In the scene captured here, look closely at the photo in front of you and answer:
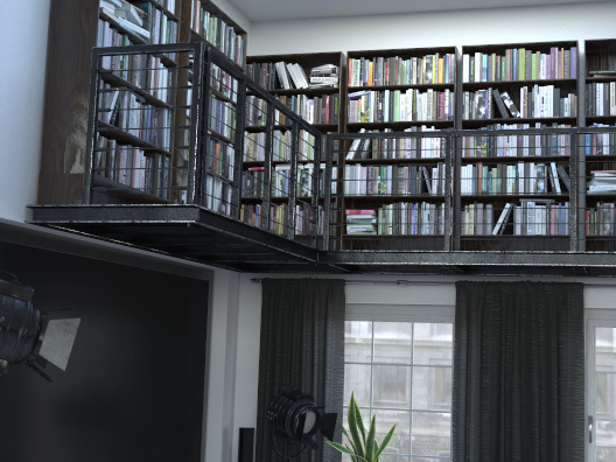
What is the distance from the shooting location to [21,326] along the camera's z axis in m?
3.94

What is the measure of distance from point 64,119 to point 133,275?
1614mm

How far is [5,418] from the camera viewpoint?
5.41 meters

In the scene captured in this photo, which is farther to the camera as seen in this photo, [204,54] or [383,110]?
[383,110]

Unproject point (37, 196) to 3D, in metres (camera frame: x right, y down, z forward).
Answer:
(-1.42, -0.18, 5.46)

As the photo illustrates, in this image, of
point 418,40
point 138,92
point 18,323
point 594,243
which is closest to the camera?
point 18,323

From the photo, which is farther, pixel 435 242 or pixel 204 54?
pixel 435 242

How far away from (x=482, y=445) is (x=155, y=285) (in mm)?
2632

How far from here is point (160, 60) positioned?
6.37 meters

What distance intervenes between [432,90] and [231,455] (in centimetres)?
326

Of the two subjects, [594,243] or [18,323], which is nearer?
[18,323]

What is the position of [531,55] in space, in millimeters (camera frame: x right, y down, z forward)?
(1665, -1309, 7650)

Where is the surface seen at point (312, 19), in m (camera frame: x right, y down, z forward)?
(0.03, -1.74, 8.46)

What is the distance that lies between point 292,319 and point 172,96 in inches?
92.8

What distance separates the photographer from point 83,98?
5.45 metres

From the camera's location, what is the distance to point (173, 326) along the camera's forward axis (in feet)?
24.3

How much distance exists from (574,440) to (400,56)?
318cm

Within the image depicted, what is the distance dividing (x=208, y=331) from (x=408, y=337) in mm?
1560

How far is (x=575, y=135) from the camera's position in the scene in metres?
6.81

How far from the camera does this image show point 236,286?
8.29m

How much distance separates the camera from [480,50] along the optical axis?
7.86 m

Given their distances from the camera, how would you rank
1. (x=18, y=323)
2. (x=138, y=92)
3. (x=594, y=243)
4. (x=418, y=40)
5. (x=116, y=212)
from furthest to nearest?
(x=418, y=40) > (x=594, y=243) > (x=138, y=92) > (x=116, y=212) > (x=18, y=323)

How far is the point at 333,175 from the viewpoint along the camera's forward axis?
7.96 meters
